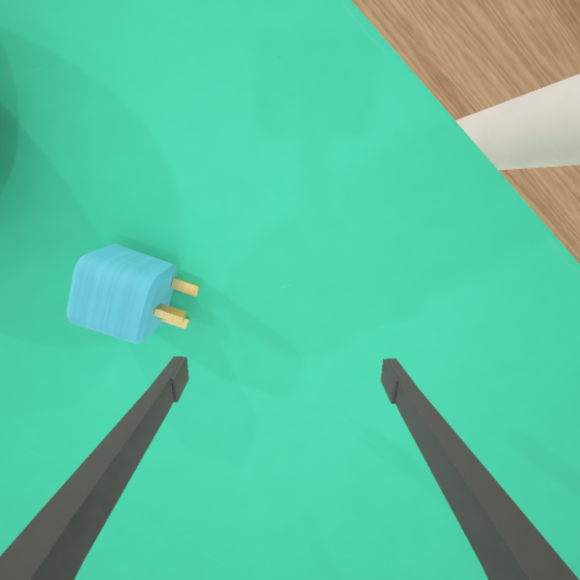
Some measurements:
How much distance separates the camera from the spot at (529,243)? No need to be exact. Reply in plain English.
Around 20 centimetres.
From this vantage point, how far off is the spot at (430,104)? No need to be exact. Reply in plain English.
Depth: 17 centimetres.
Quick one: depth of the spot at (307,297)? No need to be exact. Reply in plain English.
Around 21 centimetres.
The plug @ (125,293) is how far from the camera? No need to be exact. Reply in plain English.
Maybe 16 centimetres.
